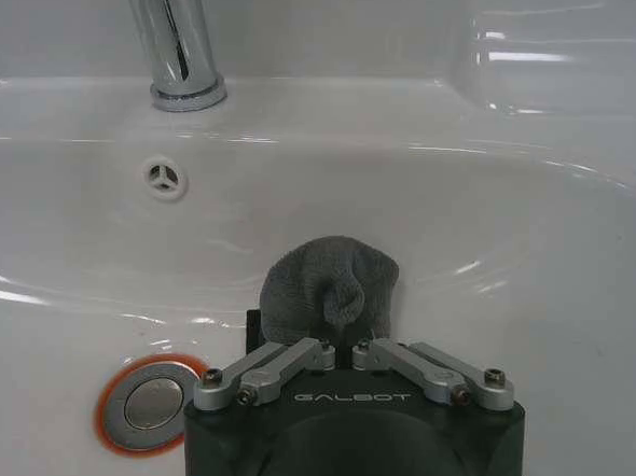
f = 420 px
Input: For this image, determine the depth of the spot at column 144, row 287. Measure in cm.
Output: approximately 28.8 cm
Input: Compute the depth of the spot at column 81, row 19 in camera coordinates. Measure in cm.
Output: approximately 30.1 cm
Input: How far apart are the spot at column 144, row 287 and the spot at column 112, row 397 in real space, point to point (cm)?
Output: approximately 7.3 cm
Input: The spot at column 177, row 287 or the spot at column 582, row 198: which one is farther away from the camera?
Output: the spot at column 177, row 287
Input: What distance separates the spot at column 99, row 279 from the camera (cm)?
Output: approximately 28.7 cm
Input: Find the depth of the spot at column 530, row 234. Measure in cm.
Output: approximately 23.6 cm
